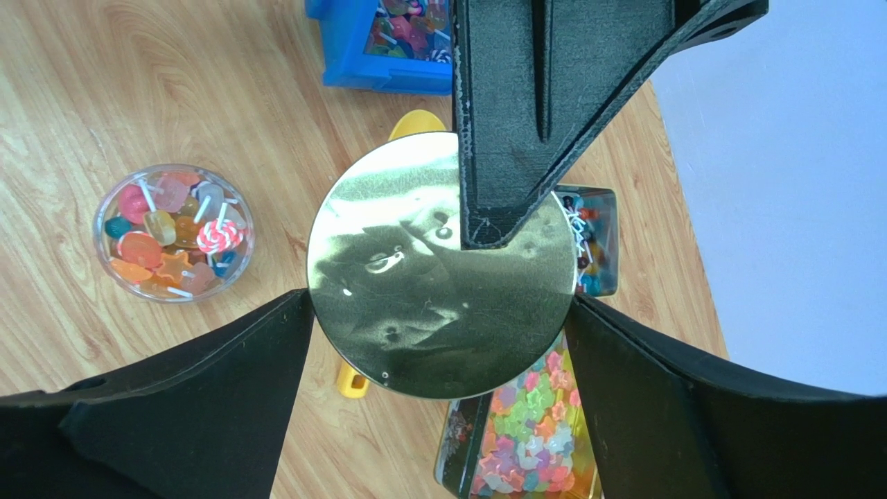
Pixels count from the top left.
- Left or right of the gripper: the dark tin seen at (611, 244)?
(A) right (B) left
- A
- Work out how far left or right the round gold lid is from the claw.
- left by 0.6 cm
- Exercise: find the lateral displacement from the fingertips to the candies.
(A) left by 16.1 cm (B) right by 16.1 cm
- A
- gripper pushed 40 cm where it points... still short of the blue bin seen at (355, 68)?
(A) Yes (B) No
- B
